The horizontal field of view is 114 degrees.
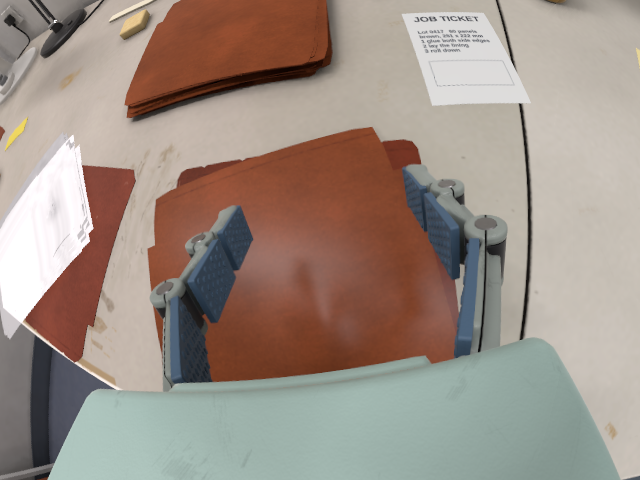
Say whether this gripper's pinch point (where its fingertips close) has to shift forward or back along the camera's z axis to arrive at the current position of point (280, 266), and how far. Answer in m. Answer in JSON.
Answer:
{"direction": "forward", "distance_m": 0.082}

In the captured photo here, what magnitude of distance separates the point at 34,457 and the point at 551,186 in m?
2.188

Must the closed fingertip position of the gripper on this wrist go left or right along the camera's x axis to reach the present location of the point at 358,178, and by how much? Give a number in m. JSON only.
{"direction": "right", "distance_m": 0.030}

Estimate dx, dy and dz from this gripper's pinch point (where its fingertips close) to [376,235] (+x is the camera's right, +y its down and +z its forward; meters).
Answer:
(0.041, 0.009, 0.073)

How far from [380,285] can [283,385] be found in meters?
0.186

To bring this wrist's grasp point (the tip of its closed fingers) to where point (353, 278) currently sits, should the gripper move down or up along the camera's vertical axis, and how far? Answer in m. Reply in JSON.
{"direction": "down", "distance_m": 0.041}

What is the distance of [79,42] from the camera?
18.95 inches

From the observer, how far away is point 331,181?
0.262m

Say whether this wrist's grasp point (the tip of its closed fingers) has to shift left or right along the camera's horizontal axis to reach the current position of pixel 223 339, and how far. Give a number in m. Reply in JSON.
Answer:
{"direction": "left", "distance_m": 0.080}

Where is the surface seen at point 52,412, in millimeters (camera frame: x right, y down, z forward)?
(-1384, 892, 1086)

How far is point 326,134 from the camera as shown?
0.278 metres

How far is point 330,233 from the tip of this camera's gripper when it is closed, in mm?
82

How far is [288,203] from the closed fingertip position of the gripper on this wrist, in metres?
0.100

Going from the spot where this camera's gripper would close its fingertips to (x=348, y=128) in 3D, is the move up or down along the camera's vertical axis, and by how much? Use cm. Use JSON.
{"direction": "up", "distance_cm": 8.7}

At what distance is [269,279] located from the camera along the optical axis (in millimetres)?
251

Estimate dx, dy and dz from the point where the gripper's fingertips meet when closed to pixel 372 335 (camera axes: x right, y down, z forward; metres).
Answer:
(0.036, 0.082, 0.055)

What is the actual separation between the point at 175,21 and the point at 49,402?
1828mm

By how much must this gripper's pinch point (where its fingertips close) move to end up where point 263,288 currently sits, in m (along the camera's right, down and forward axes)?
(-0.047, 0.051, 0.080)

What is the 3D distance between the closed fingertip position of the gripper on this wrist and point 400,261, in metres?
0.092

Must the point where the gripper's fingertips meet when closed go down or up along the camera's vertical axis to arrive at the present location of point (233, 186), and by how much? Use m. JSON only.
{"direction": "up", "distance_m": 0.035}
